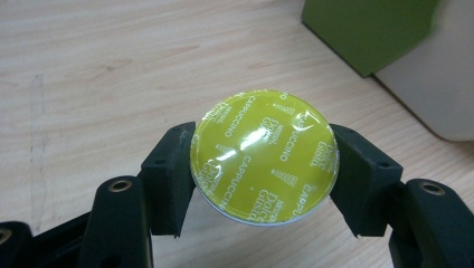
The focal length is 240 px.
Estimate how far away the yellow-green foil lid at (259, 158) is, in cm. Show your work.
True size ≈ 4.8 cm
Edge pixels: (190, 158), (338, 158)
Size in the image = 338 − 190 = 148 px
Depth = focal length × true size / size in the image = 240 × 4.8 / 148 = 7.8 cm
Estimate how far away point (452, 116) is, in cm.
18.8
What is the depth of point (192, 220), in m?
0.154
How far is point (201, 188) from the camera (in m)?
0.074
